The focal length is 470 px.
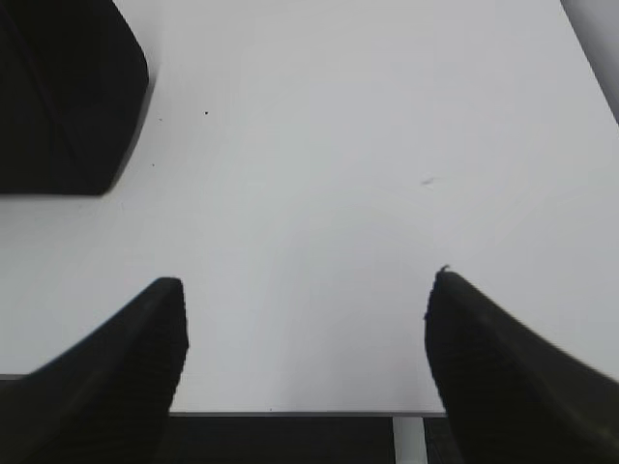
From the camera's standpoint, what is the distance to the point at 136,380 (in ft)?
0.30

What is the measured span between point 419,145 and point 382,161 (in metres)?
0.04

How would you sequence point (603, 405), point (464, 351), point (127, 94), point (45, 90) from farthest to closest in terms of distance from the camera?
point (127, 94) > point (45, 90) > point (464, 351) > point (603, 405)

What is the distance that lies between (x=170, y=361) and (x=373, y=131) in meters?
0.37

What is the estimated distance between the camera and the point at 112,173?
16.49 inches

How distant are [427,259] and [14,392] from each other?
33.5 centimetres

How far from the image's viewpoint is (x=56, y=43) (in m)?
0.34

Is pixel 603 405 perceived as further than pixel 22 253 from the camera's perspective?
No

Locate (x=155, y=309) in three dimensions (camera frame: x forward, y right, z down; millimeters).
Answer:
(99, -32, 20)

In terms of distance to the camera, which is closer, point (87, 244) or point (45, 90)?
point (45, 90)

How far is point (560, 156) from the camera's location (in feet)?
1.40

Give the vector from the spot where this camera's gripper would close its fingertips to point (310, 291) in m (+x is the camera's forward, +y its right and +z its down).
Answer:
(0.245, 0.001, 0.034)

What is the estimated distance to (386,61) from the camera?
499 millimetres

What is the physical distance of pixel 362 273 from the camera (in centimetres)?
37.3

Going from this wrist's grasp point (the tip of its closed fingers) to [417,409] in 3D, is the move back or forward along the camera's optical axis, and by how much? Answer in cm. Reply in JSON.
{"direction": "forward", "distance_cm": 20.0}

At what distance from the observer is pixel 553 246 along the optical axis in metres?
0.38

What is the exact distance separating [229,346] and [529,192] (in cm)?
27.8

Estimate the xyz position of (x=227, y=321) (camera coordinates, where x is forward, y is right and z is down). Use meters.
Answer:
(0.356, -0.063, 0.080)

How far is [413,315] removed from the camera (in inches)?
13.94

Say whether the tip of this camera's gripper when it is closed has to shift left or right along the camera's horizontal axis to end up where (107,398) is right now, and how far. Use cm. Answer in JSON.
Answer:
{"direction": "left", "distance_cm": 3.2}

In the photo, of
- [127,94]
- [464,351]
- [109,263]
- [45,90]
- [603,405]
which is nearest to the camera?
[603,405]

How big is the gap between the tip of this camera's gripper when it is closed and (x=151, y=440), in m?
0.04

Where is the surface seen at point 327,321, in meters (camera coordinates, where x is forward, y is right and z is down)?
(0.353, 0.012, 0.080)

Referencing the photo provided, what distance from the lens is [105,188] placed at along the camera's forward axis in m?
0.42

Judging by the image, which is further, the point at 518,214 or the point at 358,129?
the point at 358,129

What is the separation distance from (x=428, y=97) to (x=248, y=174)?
0.642 feet

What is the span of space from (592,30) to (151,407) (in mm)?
600
